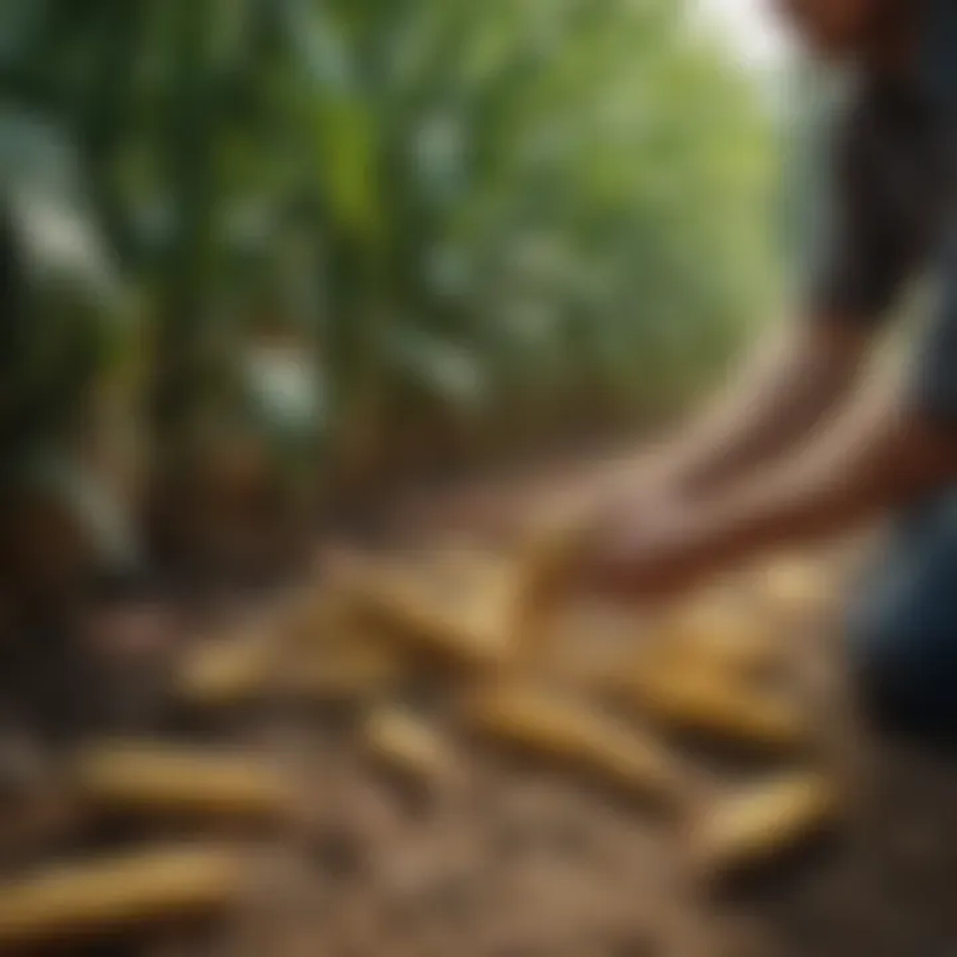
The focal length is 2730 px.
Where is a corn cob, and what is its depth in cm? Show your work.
Location: (181, 783)
Endpoints: (75, 770), (293, 794)
Apparent size = √((293 - 75)² + (794 - 770)²) = 219 px
Actual size ≈ 18.0 cm
Distance from the camera = focal length × actual size / apparent size = 2730 × 18.0 / 219 = 224.4 cm
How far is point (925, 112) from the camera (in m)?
2.360
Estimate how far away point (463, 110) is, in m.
3.245
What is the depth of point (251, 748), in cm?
234.3
